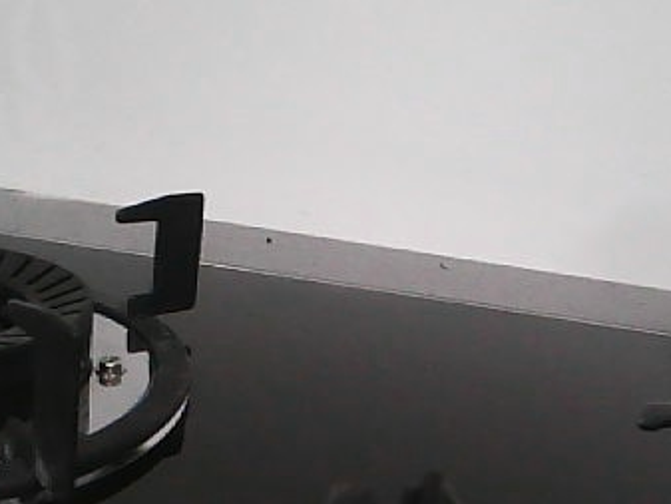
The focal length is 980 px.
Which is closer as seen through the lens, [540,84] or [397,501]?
[397,501]

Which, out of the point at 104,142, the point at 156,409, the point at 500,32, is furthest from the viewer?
the point at 104,142

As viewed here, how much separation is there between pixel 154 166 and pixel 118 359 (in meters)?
0.239

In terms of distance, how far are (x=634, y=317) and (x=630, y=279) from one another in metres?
0.062

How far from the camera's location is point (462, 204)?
569mm

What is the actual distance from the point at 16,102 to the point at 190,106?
0.321 ft

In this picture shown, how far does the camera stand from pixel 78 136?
576 millimetres

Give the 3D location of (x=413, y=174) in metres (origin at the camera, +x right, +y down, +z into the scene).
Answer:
(0.045, -0.045, 0.566)

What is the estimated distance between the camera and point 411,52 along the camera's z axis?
547 mm

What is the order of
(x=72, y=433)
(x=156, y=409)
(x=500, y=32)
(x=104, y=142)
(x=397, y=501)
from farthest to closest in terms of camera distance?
(x=104, y=142)
(x=500, y=32)
(x=156, y=409)
(x=397, y=501)
(x=72, y=433)

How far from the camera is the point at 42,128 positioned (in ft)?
1.890

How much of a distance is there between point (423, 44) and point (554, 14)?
7.3 centimetres

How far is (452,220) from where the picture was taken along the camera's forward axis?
22.52 inches

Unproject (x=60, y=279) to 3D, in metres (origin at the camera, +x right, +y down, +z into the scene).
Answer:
(-0.099, 0.010, 0.361)

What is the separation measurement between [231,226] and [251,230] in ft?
0.038

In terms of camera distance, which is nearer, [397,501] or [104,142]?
[397,501]

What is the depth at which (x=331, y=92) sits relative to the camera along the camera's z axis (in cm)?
55.6

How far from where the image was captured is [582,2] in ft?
1.749

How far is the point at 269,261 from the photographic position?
1.722ft

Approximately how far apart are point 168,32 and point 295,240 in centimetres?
13.4

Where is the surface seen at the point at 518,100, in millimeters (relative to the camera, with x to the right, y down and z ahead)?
(103, -85, 550)

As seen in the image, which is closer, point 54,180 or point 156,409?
point 156,409

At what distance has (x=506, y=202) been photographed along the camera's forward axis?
567mm
